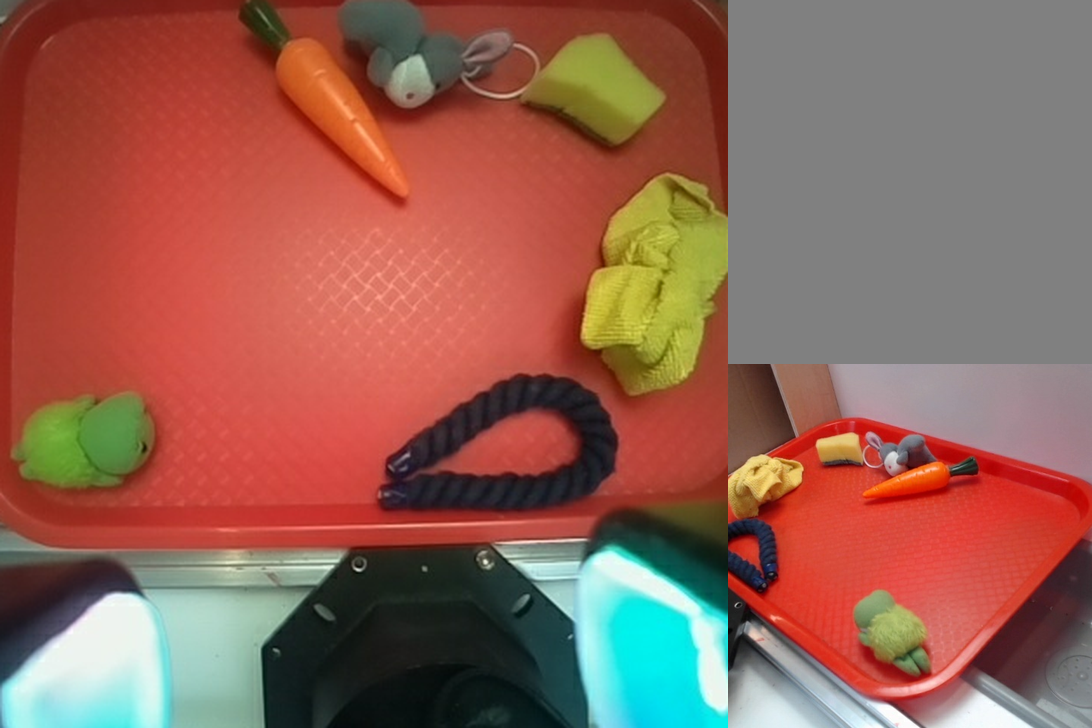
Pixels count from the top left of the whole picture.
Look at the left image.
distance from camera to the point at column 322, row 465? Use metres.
0.281 metres
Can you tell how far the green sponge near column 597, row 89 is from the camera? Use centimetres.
27.5 centimetres
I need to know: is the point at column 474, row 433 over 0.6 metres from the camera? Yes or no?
no
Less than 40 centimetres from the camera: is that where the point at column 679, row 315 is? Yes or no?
yes
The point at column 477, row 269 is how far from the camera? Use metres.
0.293 metres
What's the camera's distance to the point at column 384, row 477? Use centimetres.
28.0 centimetres
